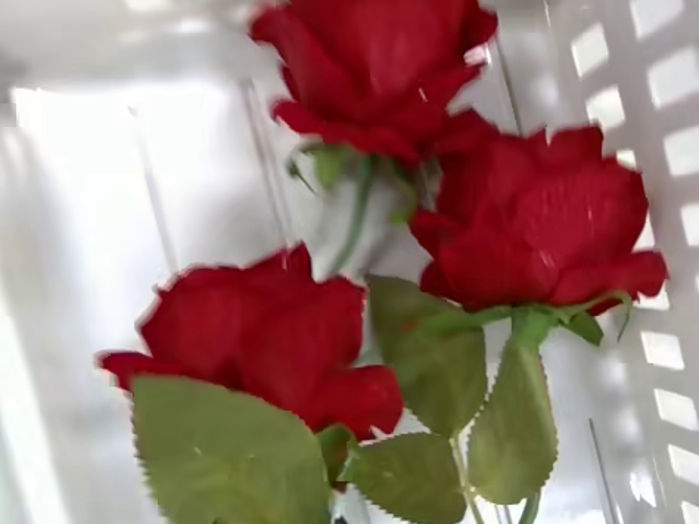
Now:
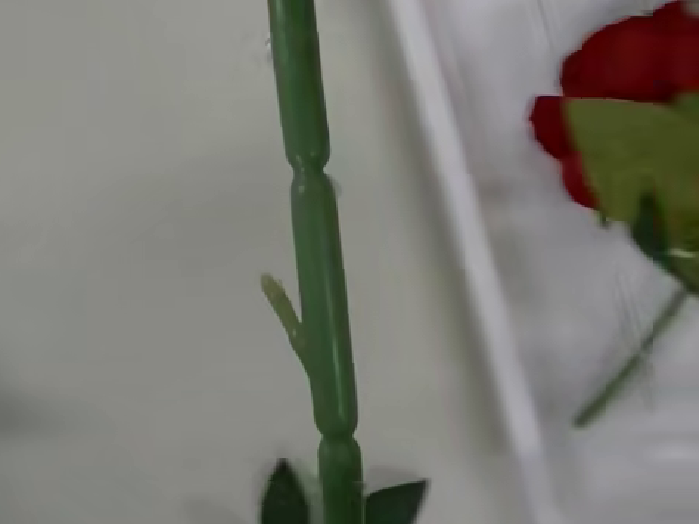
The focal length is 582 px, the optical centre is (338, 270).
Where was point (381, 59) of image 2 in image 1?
out of view
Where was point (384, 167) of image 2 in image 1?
out of view
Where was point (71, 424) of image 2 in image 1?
out of view
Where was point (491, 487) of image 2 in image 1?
out of view
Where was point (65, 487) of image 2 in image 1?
out of view
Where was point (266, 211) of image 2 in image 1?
out of view
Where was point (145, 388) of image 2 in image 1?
out of view
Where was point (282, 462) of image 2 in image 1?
out of view
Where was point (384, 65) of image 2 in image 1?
out of view
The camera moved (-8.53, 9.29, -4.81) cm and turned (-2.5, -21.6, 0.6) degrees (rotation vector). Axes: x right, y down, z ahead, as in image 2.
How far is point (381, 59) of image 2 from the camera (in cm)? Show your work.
In image 1: out of view, so can't triangulate
Depth ≈ 33.3 cm
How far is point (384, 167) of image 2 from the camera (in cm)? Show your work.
In image 1: out of view, so can't triangulate
Depth ≈ 33.6 cm
